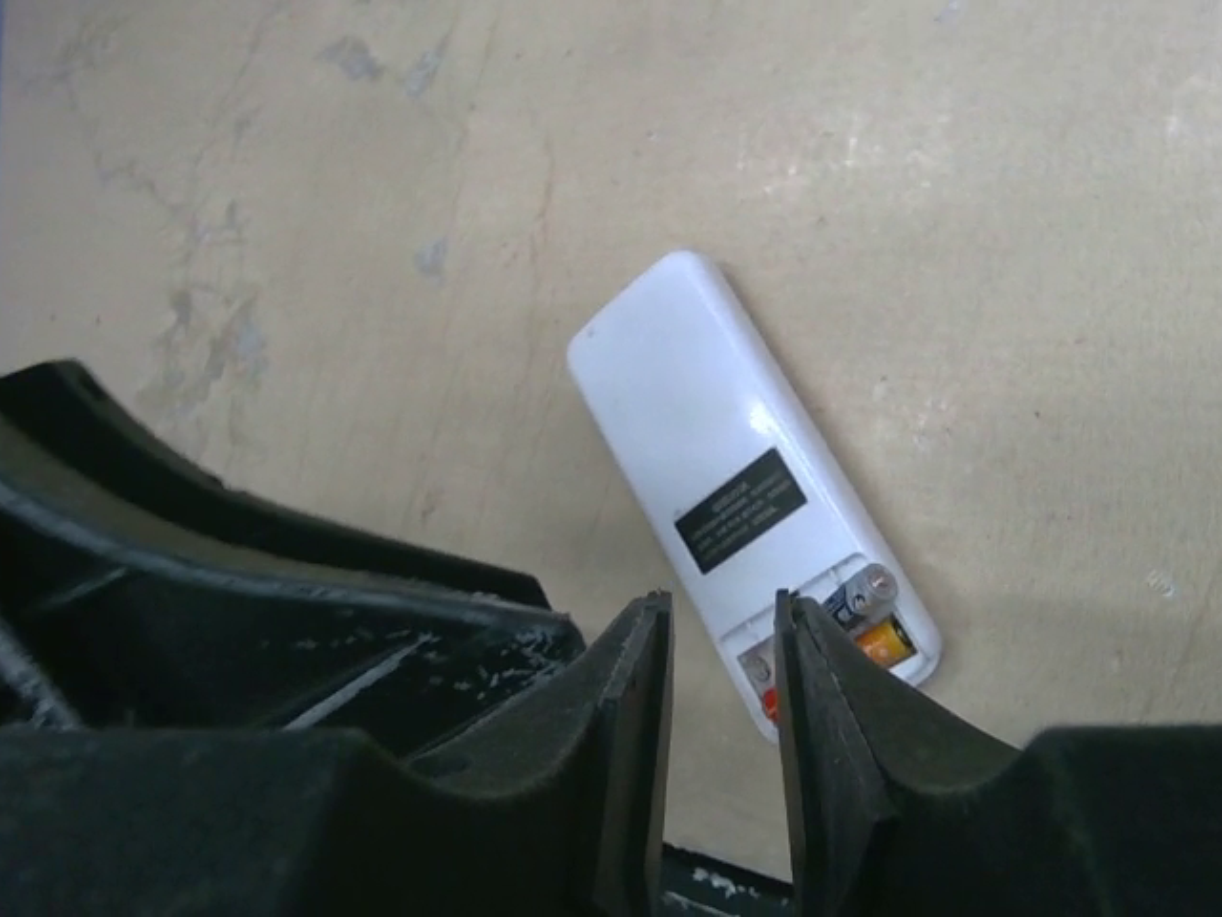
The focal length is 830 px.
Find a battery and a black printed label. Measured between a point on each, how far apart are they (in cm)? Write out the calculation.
Battery: at (869, 591), depth ≈ 20.5 cm
Black printed label: at (757, 497), depth ≈ 21.7 cm
Difference in the image plane ≈ 3.6 cm
Depth difference = 21.7 − 20.5 = 1.2 cm
Straight-line distance = √(difference in the image plane² + depth difference²) = √(3.6² + 1.2²) = 3.8 cm
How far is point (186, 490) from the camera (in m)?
0.175
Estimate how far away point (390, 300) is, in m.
0.307
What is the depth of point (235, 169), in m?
0.352
